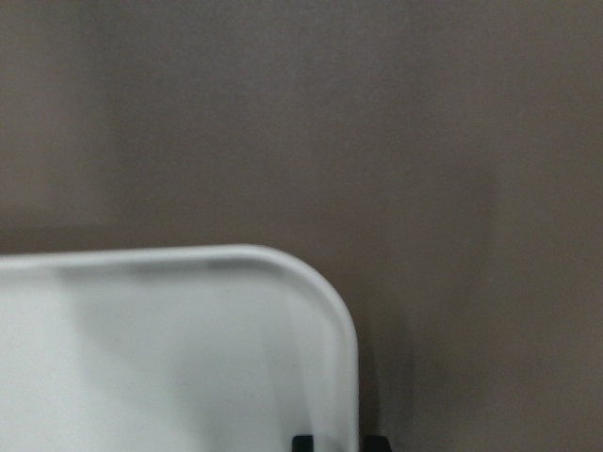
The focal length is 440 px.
point <176, 301> depth from viewpoint: 13.6cm
Euclidean point <82, 40>–point <207, 383>: 11.0cm
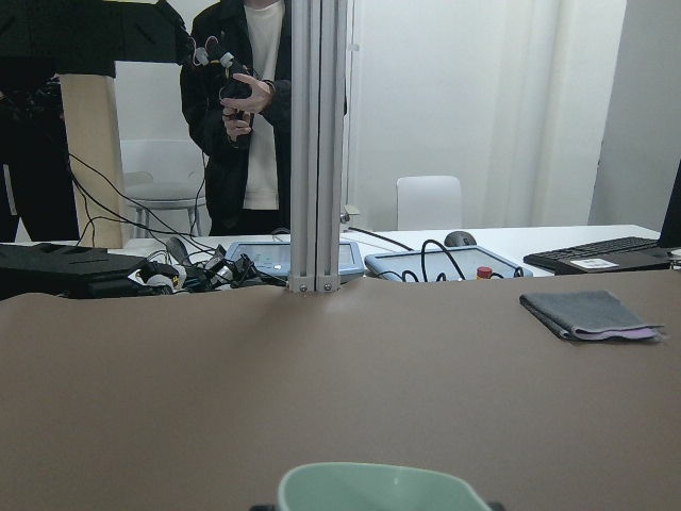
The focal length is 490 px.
point <511, 67> depth from viewpoint: 264.6cm
Euclidean point <378, 394>–point <528, 153>: 249.7cm
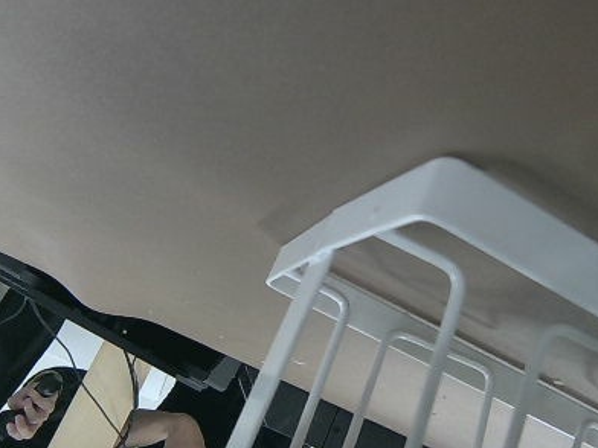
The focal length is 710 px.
point <542, 153> depth from viewpoint: 12.6cm
Euclidean point <577, 90>–point <470, 20>: 2.0cm
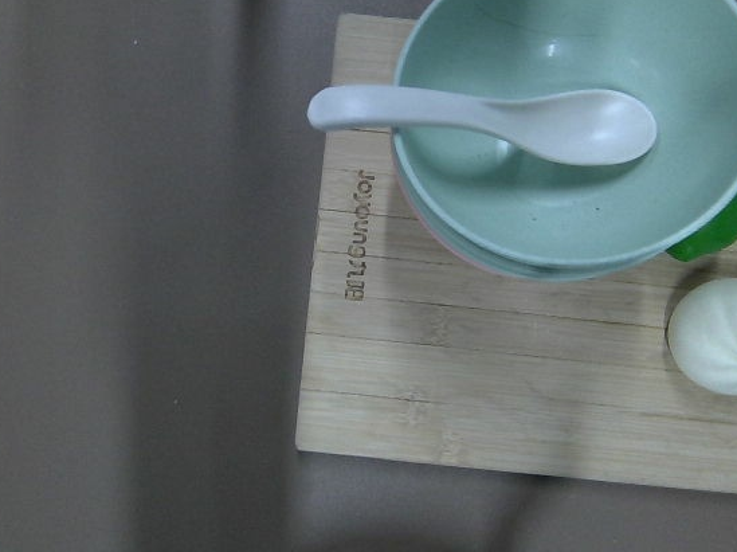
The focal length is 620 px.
point <376, 28> depth from viewpoint: 33.5cm
Euclidean point <408, 402>–point <685, 391>: 15.0cm
